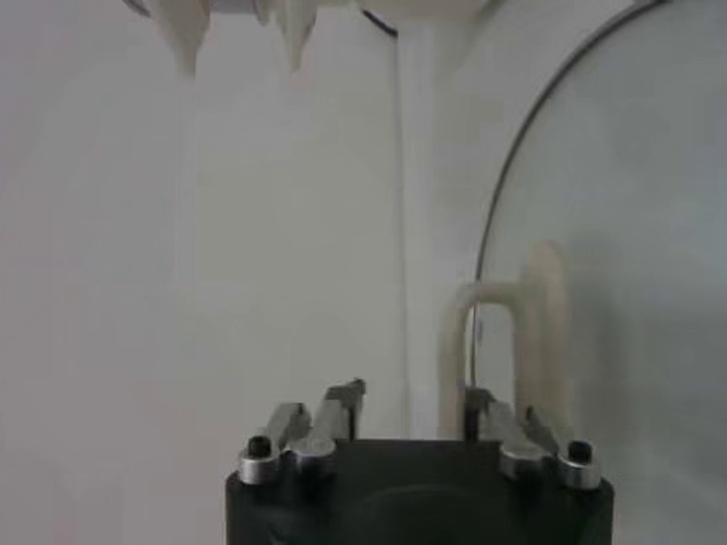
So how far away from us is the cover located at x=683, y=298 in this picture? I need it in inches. 6.6 inches
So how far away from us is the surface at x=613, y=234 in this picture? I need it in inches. 7.9 inches
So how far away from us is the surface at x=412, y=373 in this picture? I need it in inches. 22.3 inches
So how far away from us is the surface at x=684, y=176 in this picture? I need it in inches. 6.6 inches
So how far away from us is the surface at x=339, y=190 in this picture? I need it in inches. 23.4 inches
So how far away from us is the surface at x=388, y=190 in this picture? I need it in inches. 23.6 inches
